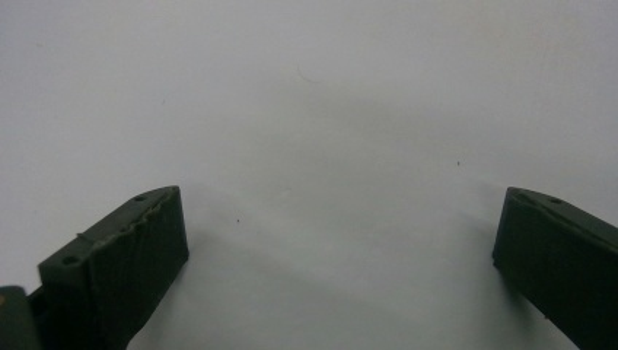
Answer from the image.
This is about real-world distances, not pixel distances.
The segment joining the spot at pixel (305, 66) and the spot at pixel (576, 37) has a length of 0.120 meters.
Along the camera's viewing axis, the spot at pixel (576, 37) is 0.138 meters out.
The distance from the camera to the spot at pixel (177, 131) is 0.118 meters.
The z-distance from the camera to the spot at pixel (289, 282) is 0.095 meters.
